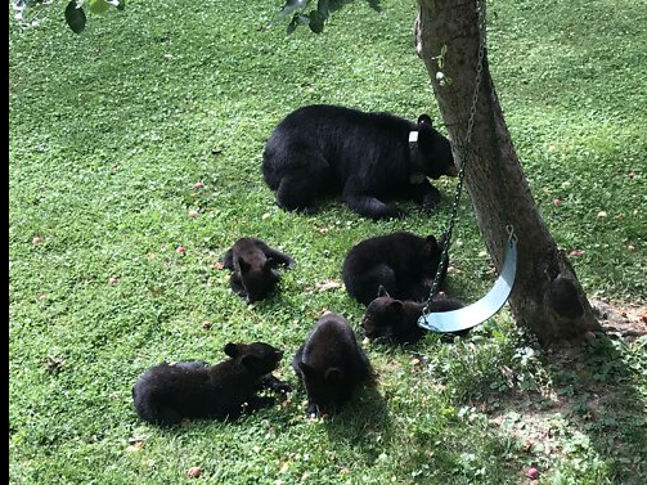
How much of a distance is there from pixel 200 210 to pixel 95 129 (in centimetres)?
191

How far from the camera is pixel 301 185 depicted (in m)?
7.46

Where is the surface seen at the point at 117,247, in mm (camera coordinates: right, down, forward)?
(-1355, 32, 7211)

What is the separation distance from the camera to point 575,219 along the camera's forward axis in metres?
6.88

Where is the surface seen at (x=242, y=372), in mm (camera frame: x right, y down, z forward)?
(-404, 647, 5479)

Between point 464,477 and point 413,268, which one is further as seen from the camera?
point 413,268

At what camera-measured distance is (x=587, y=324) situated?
5548mm

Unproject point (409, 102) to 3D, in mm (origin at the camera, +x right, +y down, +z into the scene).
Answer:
(708, -1151, 8867)

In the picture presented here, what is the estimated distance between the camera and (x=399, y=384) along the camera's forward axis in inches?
219

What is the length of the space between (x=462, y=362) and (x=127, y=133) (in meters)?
4.35

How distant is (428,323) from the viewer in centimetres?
464

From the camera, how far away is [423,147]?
7261mm

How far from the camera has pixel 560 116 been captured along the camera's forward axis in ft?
27.4

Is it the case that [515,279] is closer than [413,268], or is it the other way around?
[515,279]

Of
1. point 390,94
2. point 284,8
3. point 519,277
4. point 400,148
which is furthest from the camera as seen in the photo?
point 390,94

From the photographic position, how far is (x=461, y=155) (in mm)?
5020

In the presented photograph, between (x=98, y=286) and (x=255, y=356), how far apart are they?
175cm

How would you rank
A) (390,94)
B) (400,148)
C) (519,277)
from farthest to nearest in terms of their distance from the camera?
(390,94) > (400,148) > (519,277)

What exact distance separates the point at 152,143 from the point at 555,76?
3396mm

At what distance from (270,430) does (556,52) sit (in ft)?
18.0

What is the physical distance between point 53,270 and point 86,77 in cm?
350

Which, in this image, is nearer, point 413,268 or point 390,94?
point 413,268

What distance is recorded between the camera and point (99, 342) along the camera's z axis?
20.6 feet
